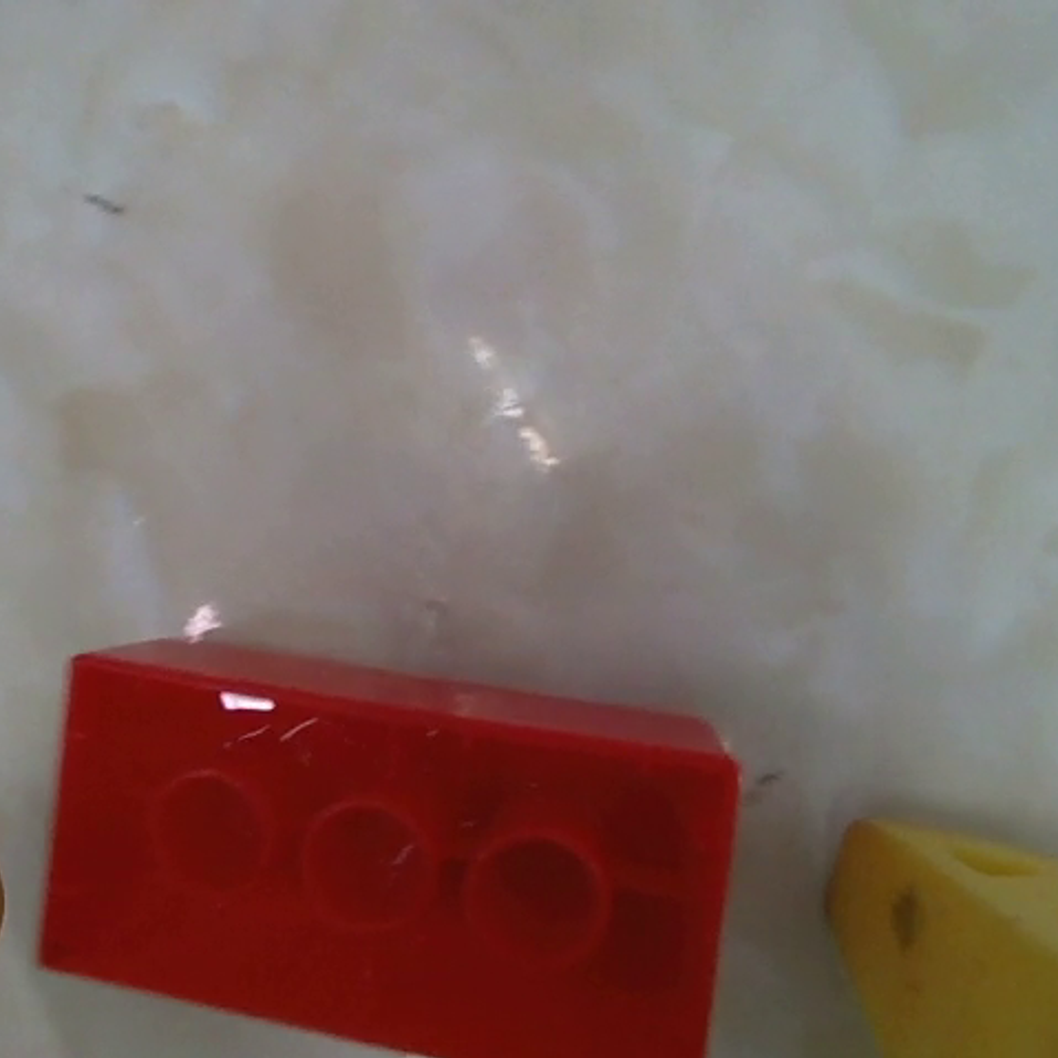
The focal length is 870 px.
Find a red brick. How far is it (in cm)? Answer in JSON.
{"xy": [372, 818], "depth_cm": 8.3}
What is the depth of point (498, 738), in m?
0.08
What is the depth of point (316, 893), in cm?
8.1
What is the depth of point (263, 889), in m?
0.08
